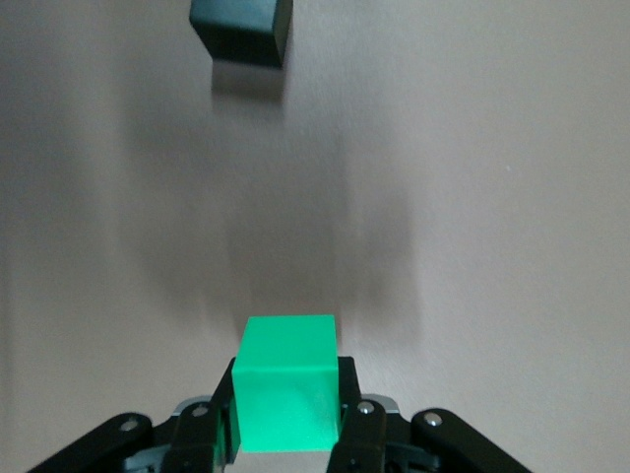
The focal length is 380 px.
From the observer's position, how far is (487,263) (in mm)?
184

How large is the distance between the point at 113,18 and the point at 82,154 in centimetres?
6.8

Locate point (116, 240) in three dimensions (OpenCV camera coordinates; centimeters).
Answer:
(-9.8, 0.1, 18.6)

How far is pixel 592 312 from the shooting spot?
183 mm

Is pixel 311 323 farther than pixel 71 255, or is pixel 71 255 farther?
pixel 71 255

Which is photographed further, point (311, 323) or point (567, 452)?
point (567, 452)

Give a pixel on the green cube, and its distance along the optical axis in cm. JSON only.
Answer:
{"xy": [287, 379], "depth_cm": 12.6}

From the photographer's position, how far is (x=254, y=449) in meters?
0.129

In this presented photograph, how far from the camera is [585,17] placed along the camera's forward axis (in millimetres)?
182

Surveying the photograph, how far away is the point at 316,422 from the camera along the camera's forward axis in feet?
0.420

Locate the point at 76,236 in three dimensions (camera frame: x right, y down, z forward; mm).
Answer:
(-119, -1, 186)

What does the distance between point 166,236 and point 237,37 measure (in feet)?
0.313

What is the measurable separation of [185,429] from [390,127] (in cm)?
15.0

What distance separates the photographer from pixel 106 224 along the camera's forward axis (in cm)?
18.5

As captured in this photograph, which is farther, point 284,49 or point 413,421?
point 284,49

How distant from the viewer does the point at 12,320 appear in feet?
0.611

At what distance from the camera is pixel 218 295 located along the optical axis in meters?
0.185
